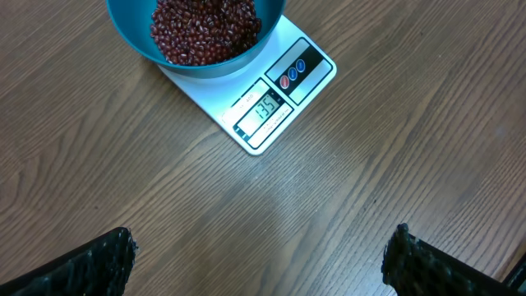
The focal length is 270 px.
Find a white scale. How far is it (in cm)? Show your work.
Pixel: (260, 97)
Opposite edges: (208, 114), (293, 23)
Size in the image = sqrt((293 - 208)^2 + (114 - 23)^2) = 125 px
True size: about 15.2 cm
Distance = focal length * true size / size in the image = 270 * 15.2 / 125 = 32.8 cm
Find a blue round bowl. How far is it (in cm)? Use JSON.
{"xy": [130, 30], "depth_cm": 25.3}
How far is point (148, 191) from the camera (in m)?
0.312
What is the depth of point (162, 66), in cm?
23.6
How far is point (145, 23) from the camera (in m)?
0.286
